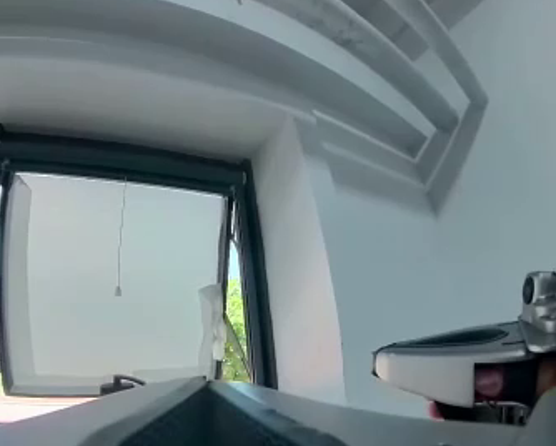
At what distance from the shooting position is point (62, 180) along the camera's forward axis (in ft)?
2.091

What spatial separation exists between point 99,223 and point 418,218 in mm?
1369

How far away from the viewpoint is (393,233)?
0.984 meters

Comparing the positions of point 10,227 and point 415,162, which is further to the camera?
point 415,162

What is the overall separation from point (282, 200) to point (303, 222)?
12.5 cm

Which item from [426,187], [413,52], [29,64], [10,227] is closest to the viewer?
[29,64]

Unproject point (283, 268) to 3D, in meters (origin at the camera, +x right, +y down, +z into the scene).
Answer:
(0.020, 0.135, 0.748)

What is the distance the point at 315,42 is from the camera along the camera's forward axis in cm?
79.7

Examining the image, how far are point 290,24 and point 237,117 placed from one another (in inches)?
13.95

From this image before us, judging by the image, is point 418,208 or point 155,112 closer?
point 155,112

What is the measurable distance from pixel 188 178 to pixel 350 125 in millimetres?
759

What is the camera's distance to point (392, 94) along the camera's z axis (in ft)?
3.558

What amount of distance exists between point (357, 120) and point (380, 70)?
270 millimetres

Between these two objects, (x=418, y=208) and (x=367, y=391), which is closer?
(x=367, y=391)

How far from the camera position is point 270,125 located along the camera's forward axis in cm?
83.4

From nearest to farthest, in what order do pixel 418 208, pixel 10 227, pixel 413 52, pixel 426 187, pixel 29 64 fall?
pixel 29 64 → pixel 10 227 → pixel 413 52 → pixel 418 208 → pixel 426 187

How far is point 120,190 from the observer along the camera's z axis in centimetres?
75.8

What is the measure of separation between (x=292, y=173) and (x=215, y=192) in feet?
0.962

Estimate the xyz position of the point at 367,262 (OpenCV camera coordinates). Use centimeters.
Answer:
(28.2, 11.8, 79.7)

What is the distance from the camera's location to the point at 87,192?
688 mm

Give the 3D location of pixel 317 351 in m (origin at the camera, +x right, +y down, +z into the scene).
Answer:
(0.109, 0.317, 0.593)

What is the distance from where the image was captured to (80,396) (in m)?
0.565

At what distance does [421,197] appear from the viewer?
4.460ft
